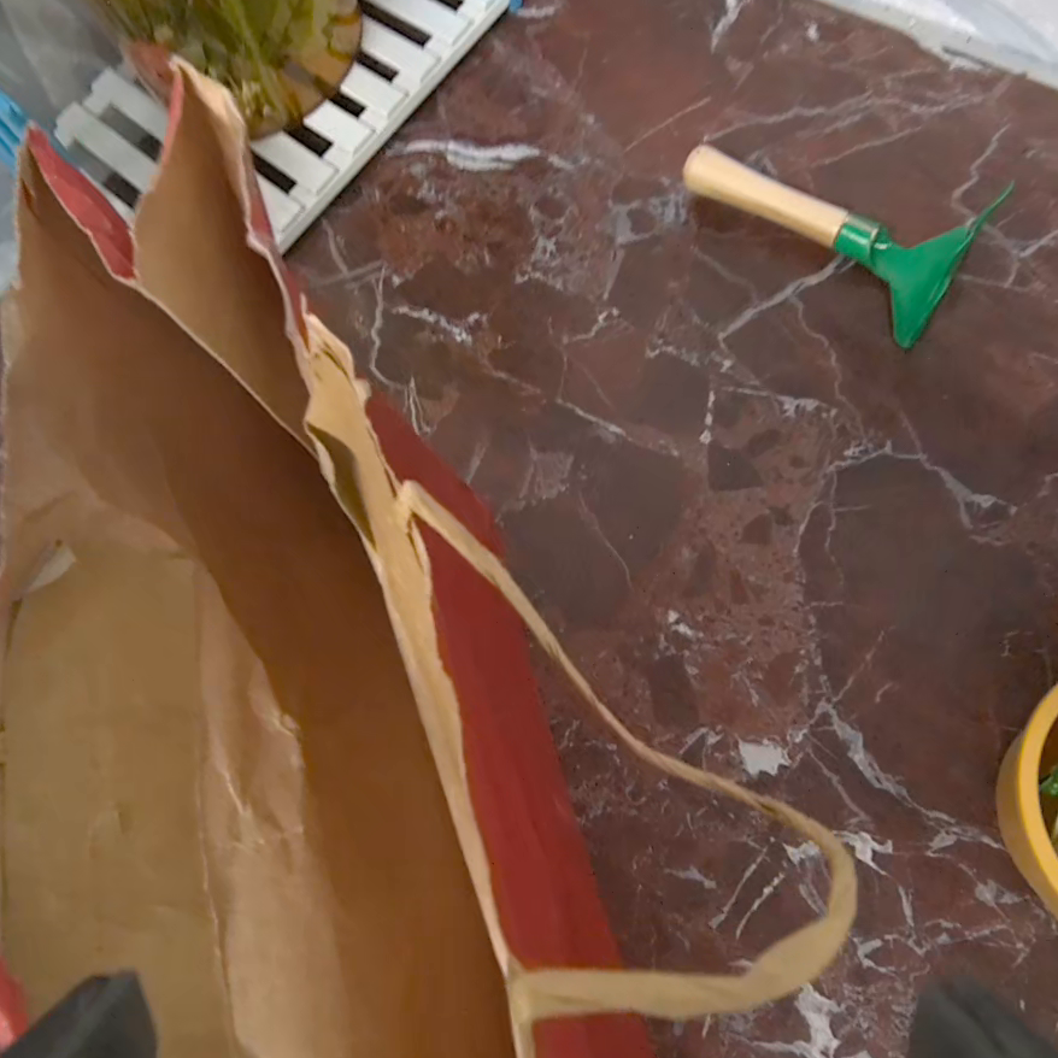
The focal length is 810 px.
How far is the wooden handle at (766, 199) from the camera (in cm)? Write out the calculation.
Actual span ≈ 8.7 cm
Endpoints: (686, 162), (837, 233)
Apparent span = sqrt((837 - 686)^2 + (233 - 162)^2) = 167 px
Depth = focal length * actual span / apparent span = 810 * 8.7 / 167 = 42.2 cm
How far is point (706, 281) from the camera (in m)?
0.440
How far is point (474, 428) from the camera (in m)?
0.439
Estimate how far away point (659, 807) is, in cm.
36.0
